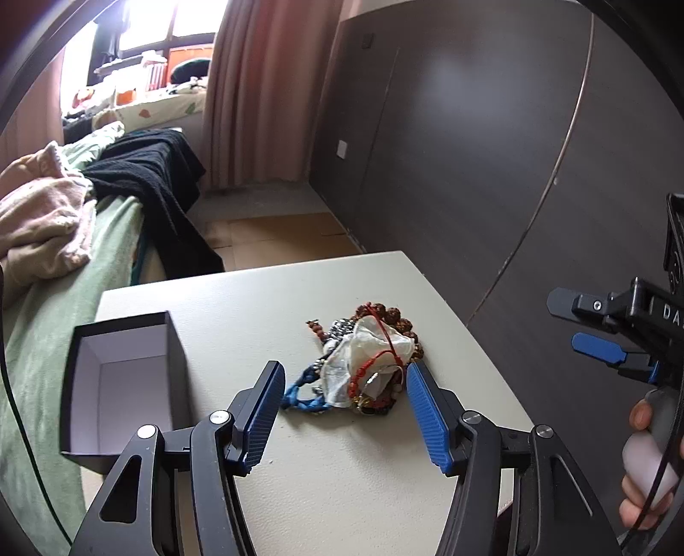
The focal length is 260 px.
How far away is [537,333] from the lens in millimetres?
496

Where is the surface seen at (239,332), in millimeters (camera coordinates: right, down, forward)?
(-104, 35, 245)

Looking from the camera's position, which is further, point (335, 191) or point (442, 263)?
point (335, 191)

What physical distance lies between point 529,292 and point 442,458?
603 mm

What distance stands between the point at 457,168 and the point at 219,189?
1313 mm

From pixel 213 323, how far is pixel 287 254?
2.812 feet

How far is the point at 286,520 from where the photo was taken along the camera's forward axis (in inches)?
5.26

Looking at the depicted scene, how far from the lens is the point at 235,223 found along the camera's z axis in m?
1.173

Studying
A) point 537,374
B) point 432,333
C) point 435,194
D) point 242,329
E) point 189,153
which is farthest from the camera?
point 189,153

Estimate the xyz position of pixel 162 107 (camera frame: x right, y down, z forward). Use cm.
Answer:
(-101.9, -106.8, 91.1)

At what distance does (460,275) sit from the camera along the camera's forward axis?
0.702 m

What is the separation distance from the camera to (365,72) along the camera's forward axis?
0.868 metres

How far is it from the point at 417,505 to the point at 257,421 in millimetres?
170

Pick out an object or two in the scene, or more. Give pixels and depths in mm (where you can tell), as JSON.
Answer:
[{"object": "white table", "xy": [325, 479], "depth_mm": 164}, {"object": "open black box", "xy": [124, 381], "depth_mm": 169}, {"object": "blue braided cord", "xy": [304, 398]}, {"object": "green sheet", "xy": [47, 342]}, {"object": "red cord bracelet", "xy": [376, 368]}, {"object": "white pouch", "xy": [364, 351], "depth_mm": 207}]

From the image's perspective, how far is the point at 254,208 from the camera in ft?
4.299

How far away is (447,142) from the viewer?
63.3cm

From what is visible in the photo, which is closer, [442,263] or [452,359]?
[452,359]

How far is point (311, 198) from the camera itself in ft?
4.908
